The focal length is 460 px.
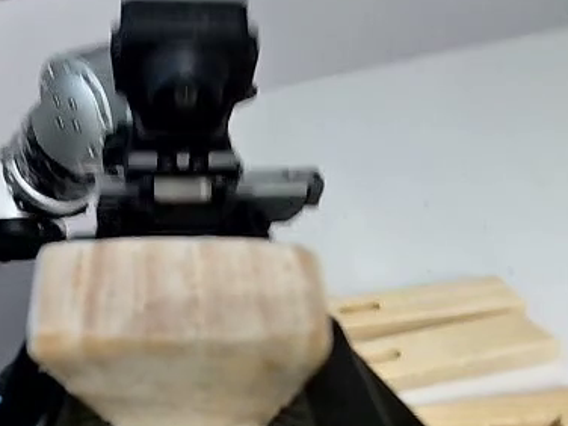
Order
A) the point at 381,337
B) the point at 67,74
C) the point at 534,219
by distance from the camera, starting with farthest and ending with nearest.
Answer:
the point at 534,219 > the point at 381,337 > the point at 67,74

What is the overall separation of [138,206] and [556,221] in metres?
0.395

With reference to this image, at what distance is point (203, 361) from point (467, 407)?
26.4 centimetres

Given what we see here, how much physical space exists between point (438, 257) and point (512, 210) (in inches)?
3.64

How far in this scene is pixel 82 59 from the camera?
0.256 metres

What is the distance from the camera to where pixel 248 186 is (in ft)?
0.563

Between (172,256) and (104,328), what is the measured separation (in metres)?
0.014

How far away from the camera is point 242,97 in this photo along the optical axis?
0.161 m

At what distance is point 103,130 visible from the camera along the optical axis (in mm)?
255

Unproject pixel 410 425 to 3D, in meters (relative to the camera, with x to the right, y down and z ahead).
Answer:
(0.017, 0.028, 0.061)

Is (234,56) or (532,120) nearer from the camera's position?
(234,56)

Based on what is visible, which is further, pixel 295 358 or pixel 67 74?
pixel 67 74

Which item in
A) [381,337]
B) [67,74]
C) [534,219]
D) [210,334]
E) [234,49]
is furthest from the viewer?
[534,219]

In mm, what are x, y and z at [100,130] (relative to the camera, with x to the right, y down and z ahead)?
(-104, -47, 256)

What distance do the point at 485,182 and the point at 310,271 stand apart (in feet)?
1.560

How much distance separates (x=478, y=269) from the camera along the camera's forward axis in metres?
0.399

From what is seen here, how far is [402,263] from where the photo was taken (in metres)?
0.415

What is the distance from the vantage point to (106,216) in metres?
0.161

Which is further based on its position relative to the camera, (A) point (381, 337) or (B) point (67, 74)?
(A) point (381, 337)

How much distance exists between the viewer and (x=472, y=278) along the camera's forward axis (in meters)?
0.372

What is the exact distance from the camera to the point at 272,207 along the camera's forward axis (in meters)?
0.175

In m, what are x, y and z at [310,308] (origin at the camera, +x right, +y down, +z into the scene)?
(0.004, 0.013, 0.063)

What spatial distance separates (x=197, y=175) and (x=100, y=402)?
11.0 centimetres
